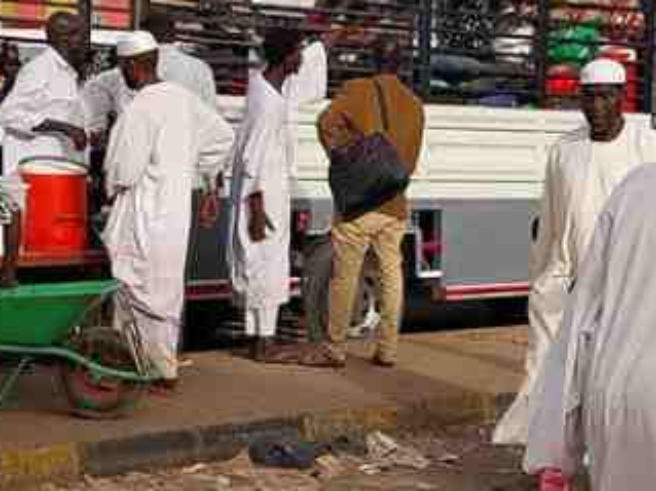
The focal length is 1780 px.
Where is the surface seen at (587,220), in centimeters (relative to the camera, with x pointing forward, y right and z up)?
(705, 103, 10)

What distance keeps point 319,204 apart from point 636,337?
24.2 ft

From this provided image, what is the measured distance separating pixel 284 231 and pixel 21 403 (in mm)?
1968

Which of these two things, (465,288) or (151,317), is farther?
(465,288)

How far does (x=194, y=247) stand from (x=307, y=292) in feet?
2.45

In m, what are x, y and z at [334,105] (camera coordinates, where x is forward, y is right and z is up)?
(9.94, 0.04, 0.78)

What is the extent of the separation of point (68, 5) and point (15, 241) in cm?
359

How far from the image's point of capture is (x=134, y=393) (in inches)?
339

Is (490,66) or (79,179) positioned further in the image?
(490,66)

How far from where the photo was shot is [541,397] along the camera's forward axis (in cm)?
391

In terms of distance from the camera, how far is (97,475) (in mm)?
7766

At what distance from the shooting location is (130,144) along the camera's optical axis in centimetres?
883

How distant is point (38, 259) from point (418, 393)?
2117 millimetres

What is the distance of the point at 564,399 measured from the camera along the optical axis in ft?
12.6

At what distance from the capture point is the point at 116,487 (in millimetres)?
7619

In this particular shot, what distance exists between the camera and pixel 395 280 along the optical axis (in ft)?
33.1

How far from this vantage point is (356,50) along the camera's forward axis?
1130 cm

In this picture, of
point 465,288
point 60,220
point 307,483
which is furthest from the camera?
point 465,288

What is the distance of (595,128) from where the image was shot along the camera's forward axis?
7152mm

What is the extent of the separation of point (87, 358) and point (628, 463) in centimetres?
488

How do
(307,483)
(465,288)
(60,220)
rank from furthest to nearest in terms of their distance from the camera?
(465,288), (60,220), (307,483)

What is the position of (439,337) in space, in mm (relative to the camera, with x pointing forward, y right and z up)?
(11797, 737, -615)

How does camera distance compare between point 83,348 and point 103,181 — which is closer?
point 83,348
